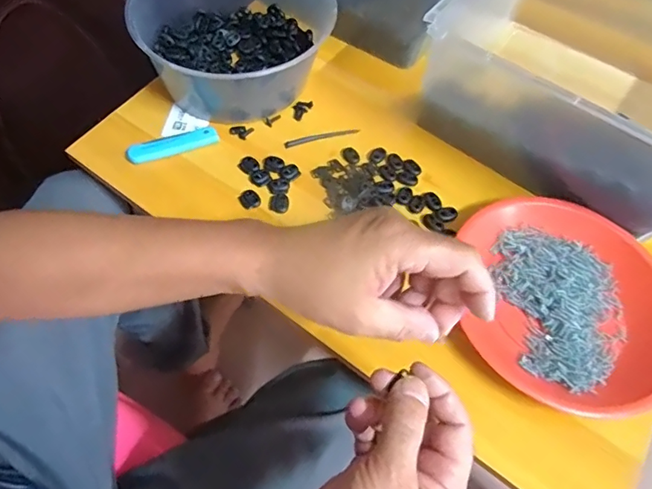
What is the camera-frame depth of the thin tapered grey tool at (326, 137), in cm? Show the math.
Edges: (284, 145), (358, 129)
Physical span across the line of sight ≈ 8.6 cm
Apparent span = √((358 − 284)² + (145 − 129)²) = 76 px
Focal length ≈ 490 px
Depth = focal length × physical span / apparent span = 490 × 8.6 / 76 = 55.4 cm
